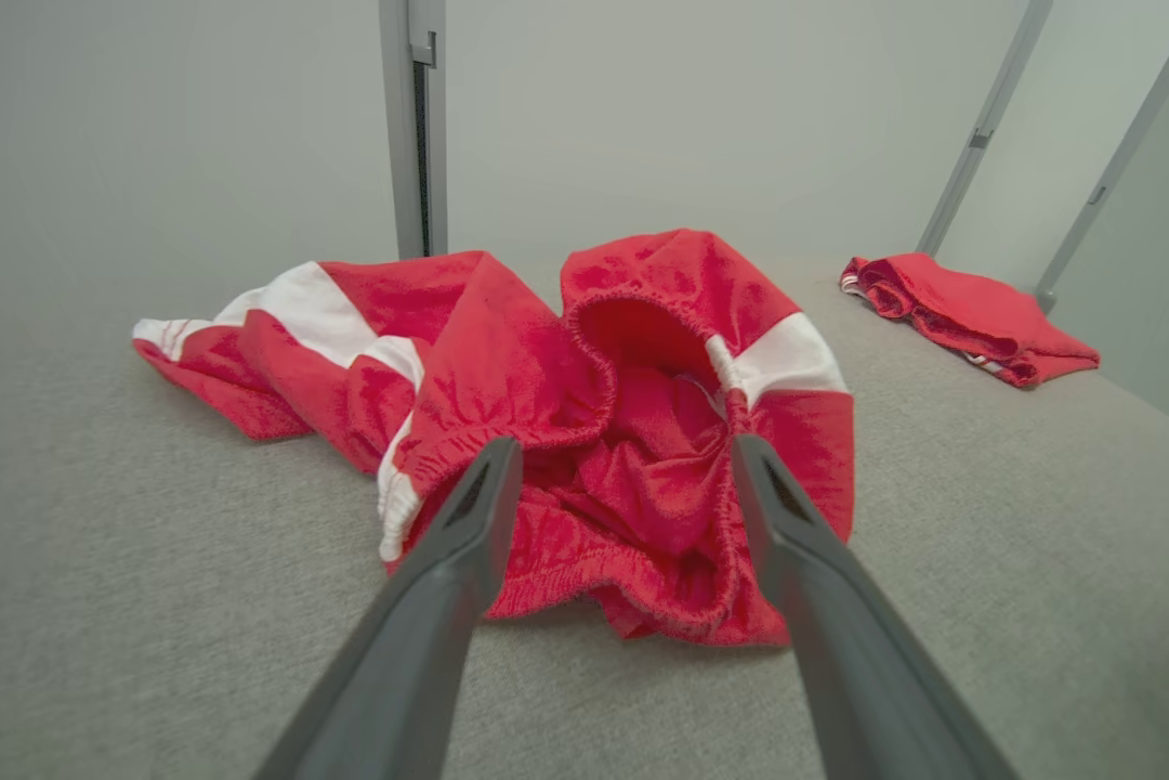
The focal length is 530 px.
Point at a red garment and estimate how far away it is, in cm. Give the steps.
Position in the image: (986, 321)
Edges: (872, 261), (1076, 370)
Span in pixels = √((1076 - 872)² + (370 - 261)²) = 231 px
True span ≈ 19.3 cm
Depth = focal length · true span / span in pixels = 530 · 19.3 / 231 = 44.3 cm
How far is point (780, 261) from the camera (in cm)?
55.6
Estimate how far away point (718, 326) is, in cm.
20.4
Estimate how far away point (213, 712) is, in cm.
13.9
